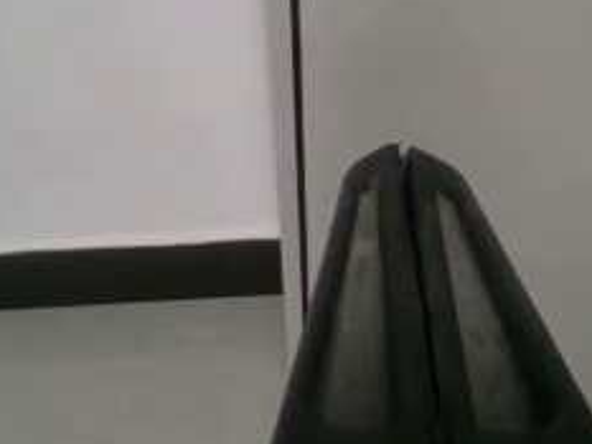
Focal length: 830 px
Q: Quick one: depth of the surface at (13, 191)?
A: 742 mm
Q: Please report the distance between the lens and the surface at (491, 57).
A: 341 mm
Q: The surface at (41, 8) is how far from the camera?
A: 630 mm
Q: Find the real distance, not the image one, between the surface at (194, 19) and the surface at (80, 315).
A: 329 mm
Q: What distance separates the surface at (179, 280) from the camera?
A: 806 mm
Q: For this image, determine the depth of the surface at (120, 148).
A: 715 mm
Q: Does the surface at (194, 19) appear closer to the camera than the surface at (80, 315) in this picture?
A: Yes
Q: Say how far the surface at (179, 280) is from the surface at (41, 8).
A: 289 mm
